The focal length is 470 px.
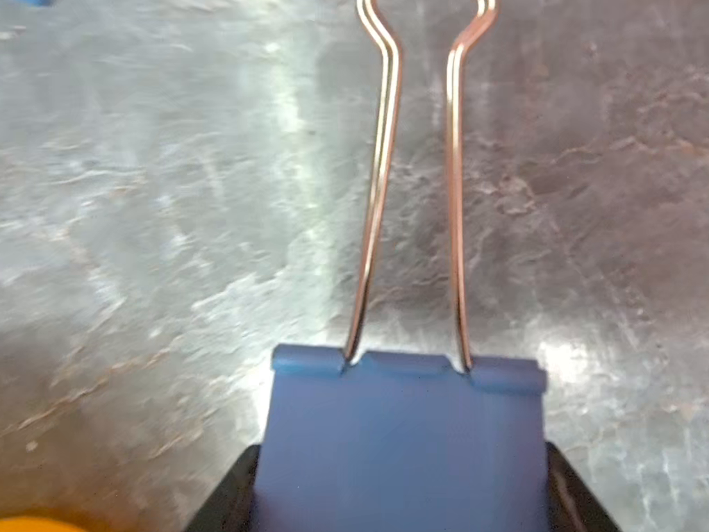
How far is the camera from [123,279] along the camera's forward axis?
0.141 metres

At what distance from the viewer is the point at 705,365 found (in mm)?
121

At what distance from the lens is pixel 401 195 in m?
0.122

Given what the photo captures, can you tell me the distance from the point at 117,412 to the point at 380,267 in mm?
91

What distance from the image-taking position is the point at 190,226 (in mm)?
133

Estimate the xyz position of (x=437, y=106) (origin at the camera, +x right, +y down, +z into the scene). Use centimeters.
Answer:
(2.1, -3.8, 11.4)

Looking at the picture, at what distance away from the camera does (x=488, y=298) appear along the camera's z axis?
125mm

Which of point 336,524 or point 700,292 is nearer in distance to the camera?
point 336,524

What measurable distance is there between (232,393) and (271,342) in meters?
0.020

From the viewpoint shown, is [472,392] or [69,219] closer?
[472,392]

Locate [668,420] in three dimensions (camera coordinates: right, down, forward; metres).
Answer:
(0.087, 0.039, 0.127)

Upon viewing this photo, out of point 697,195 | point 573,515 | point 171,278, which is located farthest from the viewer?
point 171,278

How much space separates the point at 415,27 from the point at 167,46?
0.065 meters

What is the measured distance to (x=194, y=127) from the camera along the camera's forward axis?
12.6cm

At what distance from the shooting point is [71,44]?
0.125 m

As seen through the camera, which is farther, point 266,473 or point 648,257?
point 648,257

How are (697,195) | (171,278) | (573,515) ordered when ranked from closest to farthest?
(573,515)
(697,195)
(171,278)

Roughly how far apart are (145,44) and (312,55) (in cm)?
4.5

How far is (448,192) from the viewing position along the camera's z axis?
0.118 meters

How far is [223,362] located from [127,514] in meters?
0.059

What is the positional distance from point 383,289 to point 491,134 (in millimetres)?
48

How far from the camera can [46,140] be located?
133 mm

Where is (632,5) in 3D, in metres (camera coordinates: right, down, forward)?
(0.066, -0.058, 0.100)
